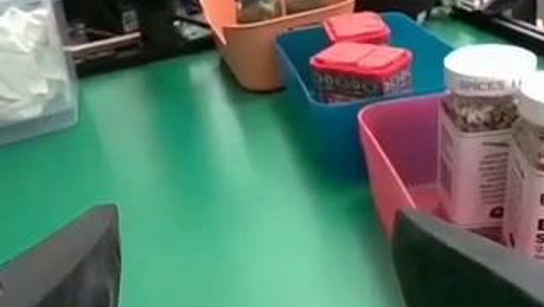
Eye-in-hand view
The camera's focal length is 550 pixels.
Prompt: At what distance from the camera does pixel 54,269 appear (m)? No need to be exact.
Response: Approximately 0.07 metres

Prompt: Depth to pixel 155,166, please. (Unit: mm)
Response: Approximately 482 millimetres

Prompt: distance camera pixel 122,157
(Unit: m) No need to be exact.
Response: Approximately 0.50 metres

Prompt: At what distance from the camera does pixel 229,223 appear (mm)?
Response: Approximately 396 millimetres

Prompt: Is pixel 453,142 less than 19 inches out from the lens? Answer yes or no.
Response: Yes

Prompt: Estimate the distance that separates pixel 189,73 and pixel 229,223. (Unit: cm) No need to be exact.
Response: Approximately 32 centimetres

